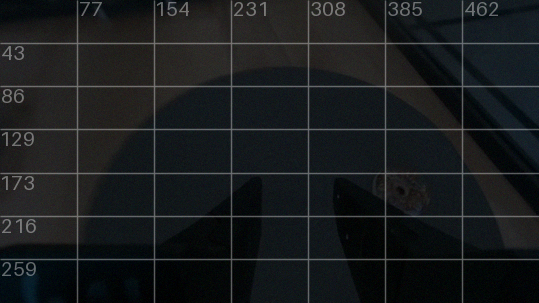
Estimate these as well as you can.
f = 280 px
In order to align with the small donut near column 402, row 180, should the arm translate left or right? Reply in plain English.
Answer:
Right, that's it.
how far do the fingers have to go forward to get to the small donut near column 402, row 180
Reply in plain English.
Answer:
About 5.5 inches along the axis.
